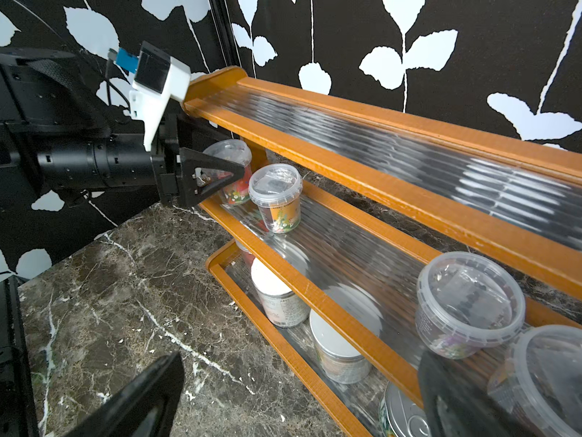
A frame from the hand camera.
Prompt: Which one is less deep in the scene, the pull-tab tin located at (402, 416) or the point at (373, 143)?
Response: the point at (373, 143)

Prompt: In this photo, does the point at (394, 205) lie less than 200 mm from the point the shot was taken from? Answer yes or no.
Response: yes

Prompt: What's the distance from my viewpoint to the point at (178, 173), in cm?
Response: 28.2 cm

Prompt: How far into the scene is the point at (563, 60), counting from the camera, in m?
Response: 0.292 m

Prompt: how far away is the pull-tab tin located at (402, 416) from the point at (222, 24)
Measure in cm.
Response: 86.2 cm

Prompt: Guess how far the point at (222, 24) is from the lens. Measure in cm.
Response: 68.0 cm

